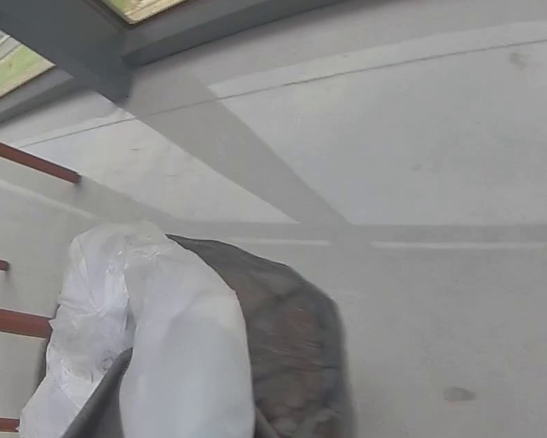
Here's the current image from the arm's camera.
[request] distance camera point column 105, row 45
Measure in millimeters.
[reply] around 647 mm
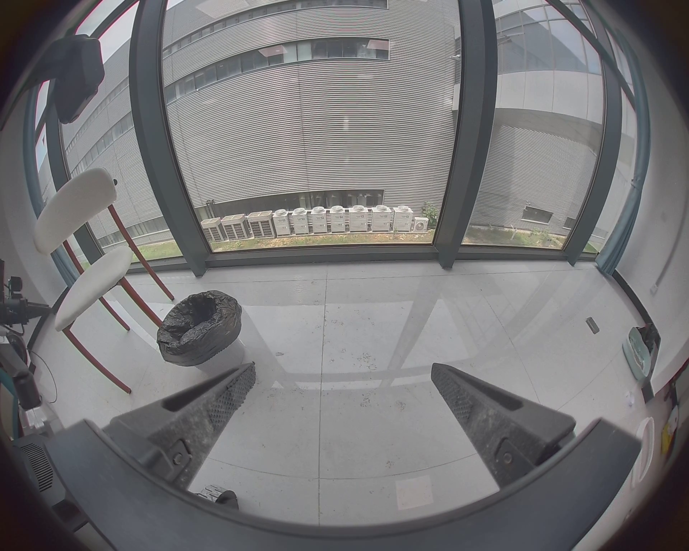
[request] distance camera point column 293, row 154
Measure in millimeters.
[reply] around 750 mm
